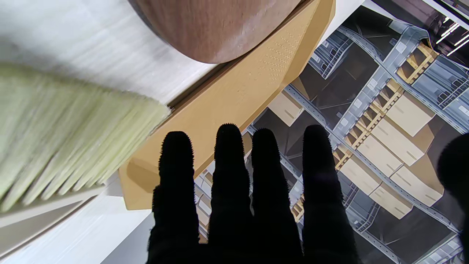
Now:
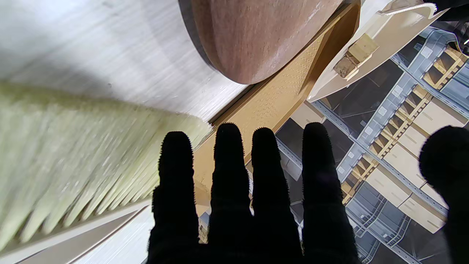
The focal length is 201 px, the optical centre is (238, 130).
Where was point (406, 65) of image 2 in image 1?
[382, 59]
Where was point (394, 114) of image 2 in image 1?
[368, 106]
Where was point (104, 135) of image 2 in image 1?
[12, 108]
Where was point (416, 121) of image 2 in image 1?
[389, 114]
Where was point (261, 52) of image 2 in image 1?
[220, 26]
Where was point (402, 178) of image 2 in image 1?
[373, 167]
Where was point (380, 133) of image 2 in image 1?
[355, 125]
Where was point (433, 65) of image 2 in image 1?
[406, 60]
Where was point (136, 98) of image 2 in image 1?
[60, 67]
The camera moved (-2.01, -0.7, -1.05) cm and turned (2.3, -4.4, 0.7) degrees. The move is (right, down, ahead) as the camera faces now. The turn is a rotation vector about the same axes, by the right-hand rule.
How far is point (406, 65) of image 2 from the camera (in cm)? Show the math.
Same point in image 1: (382, 59)
Lens distortion: small
With the camera's turn undone = (382, 59) rotated by (-2.3, 4.4, -0.7) degrees = (404, 62)
Parallax in y = 62 - 65 = -3 px, too small to triangulate
Depth by eye: about 62.5 cm
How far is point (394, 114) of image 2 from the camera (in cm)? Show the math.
Same point in image 1: (368, 106)
Lens distortion: small
With the camera's turn undone = (368, 106) rotated by (-2.3, 4.4, -0.7) degrees = (390, 111)
Parallax in x = 390 - 394 = -4 px, too small to triangulate
Depth by eye: about 61.9 cm
